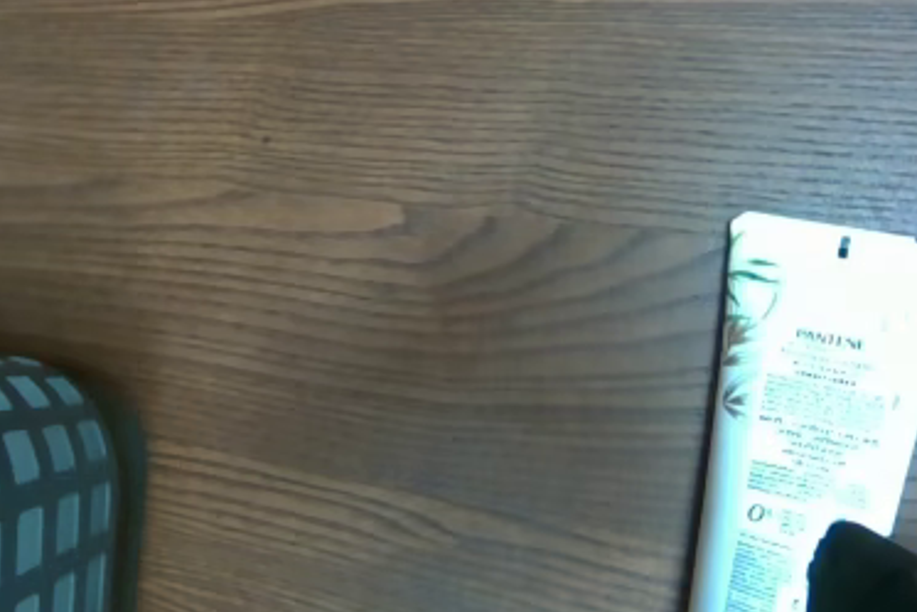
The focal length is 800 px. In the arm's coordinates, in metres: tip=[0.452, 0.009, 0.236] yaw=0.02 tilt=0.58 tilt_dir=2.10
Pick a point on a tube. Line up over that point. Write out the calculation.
Tube: at (819, 433)
Going straight down, the gripper lands at: (554, 395)
Error right in the picture ≈ 0.092 m
Error up in the picture ≈ -0.008 m
Picture right, in the arm's axes = (cos(yaw), sin(yaw)) = (cos(0.02), sin(0.02)) = (1.000, 0.020)
Picture up, in the arm's axes = (-sin(yaw), cos(yaw)) = (-0.020, 1.000)
Move = error right × picture right + error up × picture up = 0.092 × (1.000, 0.020) + (-0.008) × (-0.020, 1.000) = (0.092, -0.006) m
New position = tip + move = (0.452, 0.009) + (0.092, -0.006) = (0.544, 0.003) m
Distance to move = √(0.092² + (-0.006)²) = 0.092 m
Lined up before moving (within 0.02 m)? 0.092 ≥ 0.02, so no
